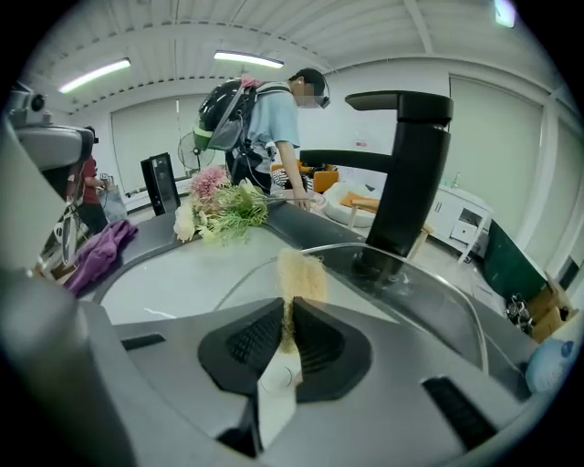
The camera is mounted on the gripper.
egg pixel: not in view
farther object (the spot at pixel (339, 180) | the black faucet): spot at pixel (339, 180)
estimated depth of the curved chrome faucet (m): no curved chrome faucet in this image
